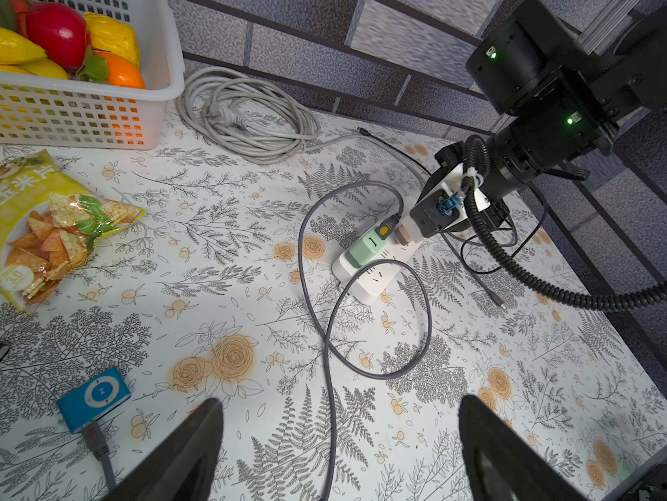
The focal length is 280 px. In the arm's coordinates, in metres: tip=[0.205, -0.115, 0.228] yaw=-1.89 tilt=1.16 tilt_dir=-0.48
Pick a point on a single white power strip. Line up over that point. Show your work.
Single white power strip: pixel (371, 282)
Where the gripper would land: (252, 455)
Error right in the image ~ 0.120 m
Error up in the image ~ 0.180 m
Image right, in the arm's axes = (cos(yaw), sin(yaw)) = (cos(-1.89), sin(-1.89)) = (-0.314, -0.949)
Image up, in the arm's axes = (-sin(yaw), cos(yaw)) = (0.949, -0.314)
Move = error right * image right + error up * image up = 0.120 * (-0.314, -0.949) + 0.180 * (0.949, -0.314) = (0.133, -0.170) m
New position = tip + move = (0.205, -0.115) + (0.133, -0.170) = (0.338, -0.285) m
Distance to move = sqrt(0.133**2 + (-0.170)**2) = 0.216 m
Lined up to begin with (within 0.02 m)? 0.216 >= 0.02, so no
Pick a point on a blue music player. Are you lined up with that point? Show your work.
Blue music player: pixel (94, 397)
Where the gripper would land: (252, 455)
Error right in the image ~ -0.133 m
Error up in the image ~ 0.032 m
Image right, in the arm's axes = (cos(yaw), sin(yaw)) = (cos(-1.89), sin(-1.89)) = (-0.314, -0.949)
Image up, in the arm's axes = (-sin(yaw), cos(yaw)) = (0.949, -0.314)
Move = error right * image right + error up * image up = -0.133 * (-0.314, -0.949) + 0.032 * (0.949, -0.314) = (0.072, 0.116) m
New position = tip + move = (0.205, -0.115) + (0.072, 0.116) = (0.277, 0.001) m
Distance to move = sqrt(0.072**2 + 0.116**2) = 0.137 m
Lined up (within 0.02 m)? 0.137 >= 0.02, so no
